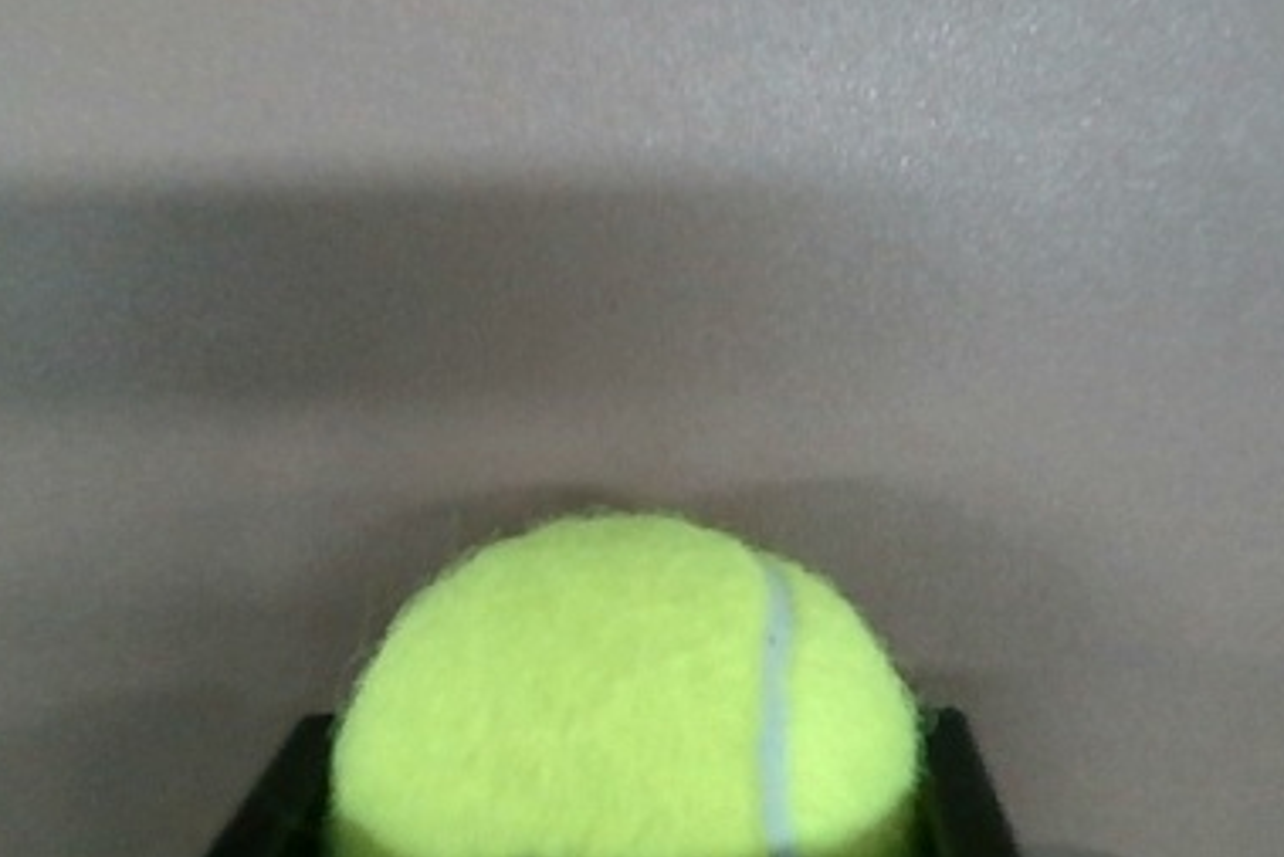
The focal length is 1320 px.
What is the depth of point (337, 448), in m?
0.168
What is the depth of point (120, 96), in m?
0.164
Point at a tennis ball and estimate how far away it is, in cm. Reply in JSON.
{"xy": [631, 746], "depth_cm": 12.4}
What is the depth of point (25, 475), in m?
0.168
